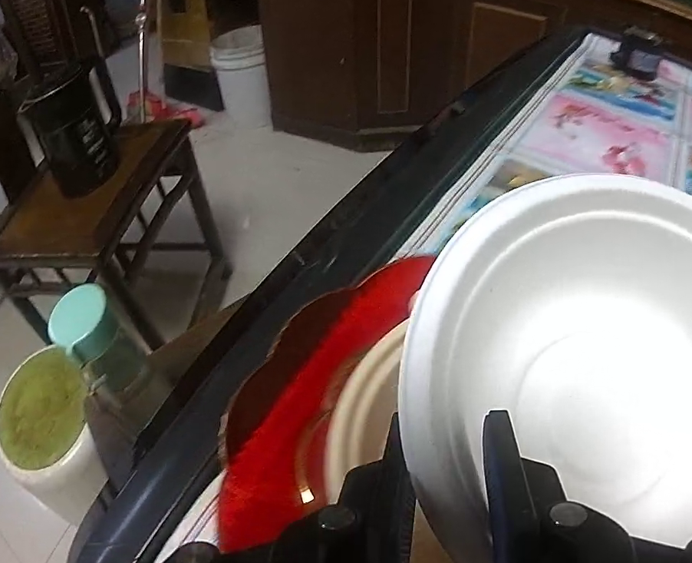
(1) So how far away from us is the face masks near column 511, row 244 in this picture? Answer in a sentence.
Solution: No face masks in view, so I can't say.
(2) Do you see a red scalloped plate anywhere?
Solution: yes
(3) Find a white plate. Give the pixel, then the depth in inches.
Solution: column 614, row 351, 5.3 inches
(4) Seen from the camera, which is farther off, point column 264, row 408 or point column 532, row 412? Answer in a sentence.
Solution: Point column 264, row 408, it's more distant.
(5) the depth at point column 406, row 64? Tell me briefly.
Solution: About 56.3 inches from the camera.
